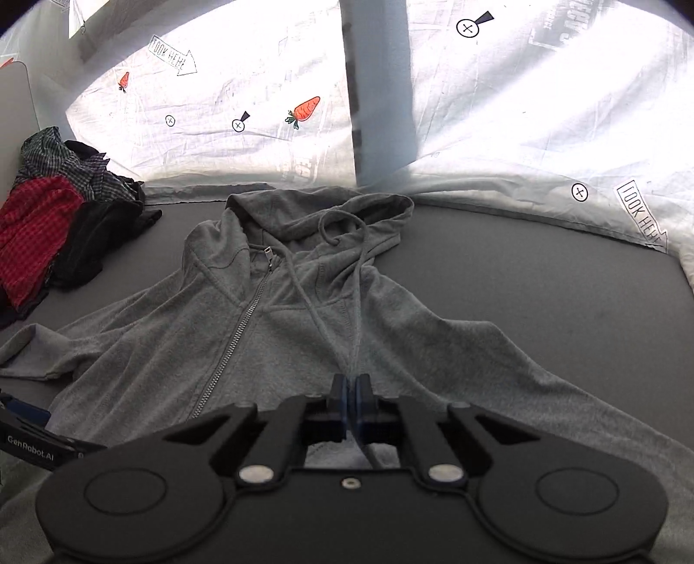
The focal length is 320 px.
Input: Farther one, the spot at pixel [240, 119] or the spot at pixel [546, 476]?
Output: the spot at pixel [240, 119]
Input: Farther one, the spot at pixel [257, 254] or the spot at pixel [304, 281]?
Output: the spot at pixel [257, 254]
Input: Farther one, the spot at pixel [452, 205] or the spot at pixel [491, 351]?
Output: the spot at pixel [452, 205]
Input: How far does the camera sit from the spot at pixel [527, 252]? Roughly is fine. Don't use digits.
Output: thirty-five centimetres
Input: Tell me the distance between the spot at pixel [491, 351] and the spot at pixel [527, 252]. Roughly is fine. Don't use digits.
Output: nineteen centimetres
